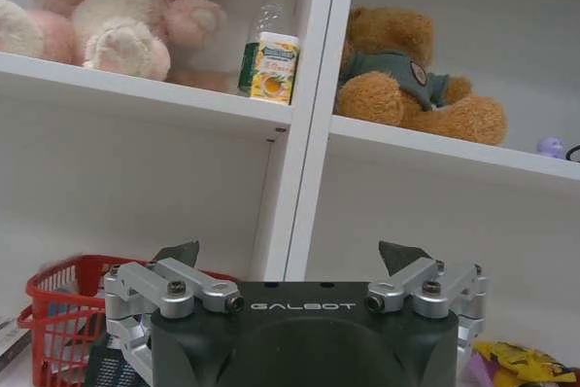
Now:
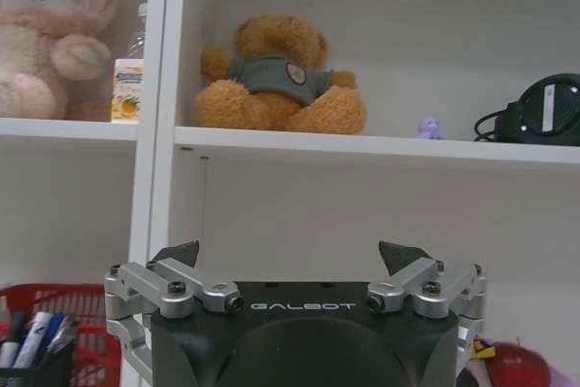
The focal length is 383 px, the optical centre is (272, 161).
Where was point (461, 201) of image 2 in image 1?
[538, 222]
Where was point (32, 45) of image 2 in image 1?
[146, 1]
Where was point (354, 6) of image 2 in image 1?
[460, 10]
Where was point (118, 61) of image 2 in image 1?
[264, 34]
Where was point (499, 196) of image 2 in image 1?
[574, 222]
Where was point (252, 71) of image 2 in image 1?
[374, 64]
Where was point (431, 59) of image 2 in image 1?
[528, 76]
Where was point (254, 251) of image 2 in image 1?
[330, 247]
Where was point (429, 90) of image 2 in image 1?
[522, 107]
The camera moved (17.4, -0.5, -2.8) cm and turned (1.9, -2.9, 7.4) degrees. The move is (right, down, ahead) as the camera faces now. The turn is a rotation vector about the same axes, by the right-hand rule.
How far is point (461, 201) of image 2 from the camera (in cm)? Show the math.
Match in image 1: (538, 222)
Lens distortion: small
With the camera's turn undone = (538, 222) rotated by (-1.9, 2.9, -7.4) degrees = (576, 200)
Shift in x = 576 - 461 = 115 px
Pixels from centre = 576 - 272 = 304 px
Depth = (focal length · move right - pixels from centre · move ahead) / shift = (383 · 17.4 - 304 · (-2.8)) / 115 = (6664.2 - (-851.2)) / 115 = 7515.4 / 115 = 65.4 cm
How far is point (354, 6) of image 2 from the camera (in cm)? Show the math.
Match in image 1: (460, 10)
Lens distortion: small
With the camera's turn undone = (460, 10) rotated by (-1.9, 2.9, -7.4) degrees = (461, -3)
Shift in x = 461 - 354 = 107 px
Pixels from centre = 461 - 272 = 189 px
Depth = (focal length · move right - pixels from centre · move ahead) / shift = (383 · 17.4 - 189 · (-2.8)) / 107 = (6664.2 - (-529.2)) / 107 = 7193.4 / 107 = 67.2 cm
